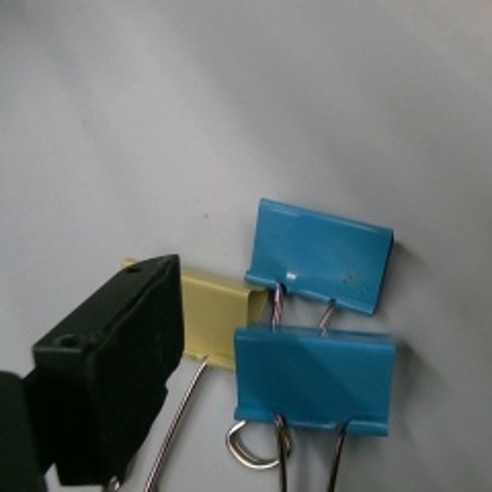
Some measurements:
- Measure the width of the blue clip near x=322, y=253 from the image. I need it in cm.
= 2.5
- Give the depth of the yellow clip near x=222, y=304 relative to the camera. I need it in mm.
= 128
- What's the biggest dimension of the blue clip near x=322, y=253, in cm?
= 4.0
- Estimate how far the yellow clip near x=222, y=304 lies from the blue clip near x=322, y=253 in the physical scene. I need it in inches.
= 1.3
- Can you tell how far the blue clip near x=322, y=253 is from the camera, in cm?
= 13.3
